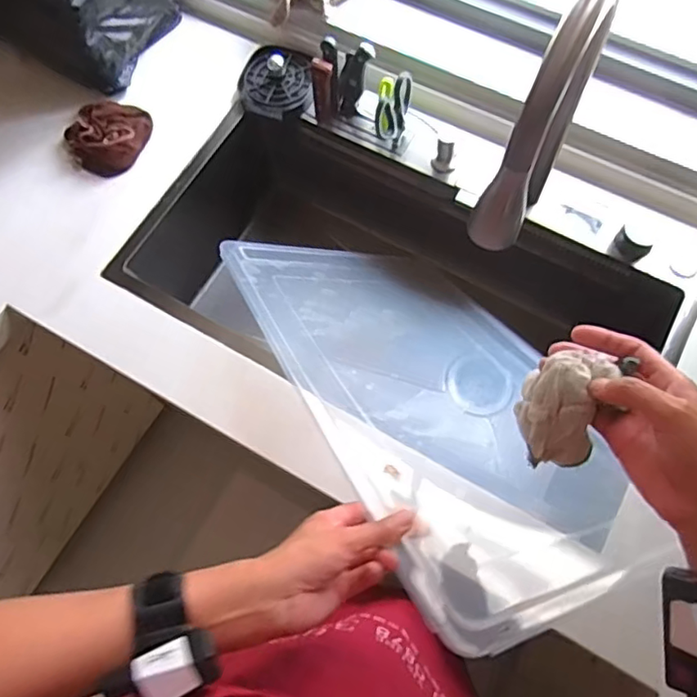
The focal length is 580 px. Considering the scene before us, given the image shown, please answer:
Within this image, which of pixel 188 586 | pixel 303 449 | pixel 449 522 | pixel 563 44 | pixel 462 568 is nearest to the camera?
pixel 188 586

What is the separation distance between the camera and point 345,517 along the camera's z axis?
0.51m

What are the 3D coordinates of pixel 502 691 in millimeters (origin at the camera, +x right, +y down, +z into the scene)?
(319, 710, 1199)

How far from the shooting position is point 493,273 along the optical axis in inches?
40.58

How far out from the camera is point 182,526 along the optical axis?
241.3 cm

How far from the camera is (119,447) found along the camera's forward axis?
1351 mm

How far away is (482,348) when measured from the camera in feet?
2.81

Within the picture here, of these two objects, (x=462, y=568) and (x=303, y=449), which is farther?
(x=303, y=449)

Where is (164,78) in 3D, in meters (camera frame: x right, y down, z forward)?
(-0.301, -0.440, 0.946)

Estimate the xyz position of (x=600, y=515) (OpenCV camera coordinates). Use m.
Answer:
(0.269, 0.179, 0.619)

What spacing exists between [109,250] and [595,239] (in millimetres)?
704

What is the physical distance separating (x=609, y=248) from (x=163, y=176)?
26.22 inches

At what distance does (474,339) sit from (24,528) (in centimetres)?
97.8

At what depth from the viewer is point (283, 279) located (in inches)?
33.60

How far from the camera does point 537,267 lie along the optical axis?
98.3 centimetres

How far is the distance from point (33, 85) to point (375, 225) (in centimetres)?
63.2

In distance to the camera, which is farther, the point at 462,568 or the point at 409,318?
the point at 409,318

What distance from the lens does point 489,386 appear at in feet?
2.57

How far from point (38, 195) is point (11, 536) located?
68.9 cm

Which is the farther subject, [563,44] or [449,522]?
[449,522]

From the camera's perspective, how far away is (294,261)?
900mm

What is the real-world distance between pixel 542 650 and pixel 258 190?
3.220 feet

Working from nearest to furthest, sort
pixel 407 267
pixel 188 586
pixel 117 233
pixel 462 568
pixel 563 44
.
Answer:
pixel 188 586, pixel 563 44, pixel 462 568, pixel 117 233, pixel 407 267
